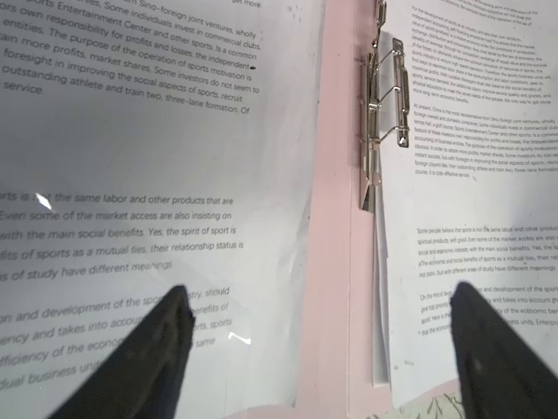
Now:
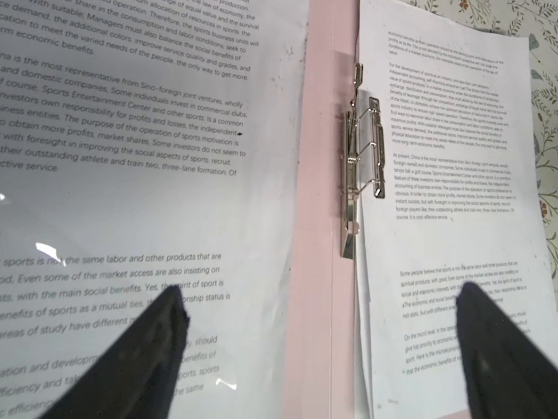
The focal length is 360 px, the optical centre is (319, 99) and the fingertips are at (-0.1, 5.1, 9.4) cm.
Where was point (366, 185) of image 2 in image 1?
[388, 134]
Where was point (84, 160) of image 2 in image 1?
[75, 84]
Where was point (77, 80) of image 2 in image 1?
out of view
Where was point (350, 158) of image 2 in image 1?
[371, 104]
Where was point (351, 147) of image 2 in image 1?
[372, 93]
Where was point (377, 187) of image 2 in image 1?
[401, 136]
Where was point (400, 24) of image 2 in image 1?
out of view
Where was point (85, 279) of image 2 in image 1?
[79, 219]
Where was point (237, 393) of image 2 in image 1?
[252, 348]
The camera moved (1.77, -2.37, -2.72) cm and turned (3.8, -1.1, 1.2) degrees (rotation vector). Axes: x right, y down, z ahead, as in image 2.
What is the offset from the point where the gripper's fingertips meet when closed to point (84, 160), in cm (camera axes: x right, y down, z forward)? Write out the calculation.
Same point in image 1: (75, 84)
Lens distortion: small, but non-square pixels can throw off triangulation
Depth by eye ≈ 19.0 cm
Right of the camera ≈ -12.4 cm
Down from the camera ≈ 3.0 cm
Offset = (right, down, depth) − fingertips = (-12.4, 3.0, 19.0) − (-0.1, 5.1, 9.4) = (-12.3, -2.1, 9.6) cm
Between the fingers? no
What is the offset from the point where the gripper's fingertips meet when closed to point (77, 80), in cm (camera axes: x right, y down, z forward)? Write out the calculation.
Same point in image 1: out of view, so can't triangulate
Depth by eye ≈ 19.7 cm
Right of the camera ≈ -13.3 cm
Down from the camera ≈ -0.9 cm
Offset = (right, down, depth) − fingertips = (-13.3, -0.9, 19.7) − (-0.1, 5.1, 9.4) = (-13.2, -6.0, 10.3) cm
Between the fingers? no
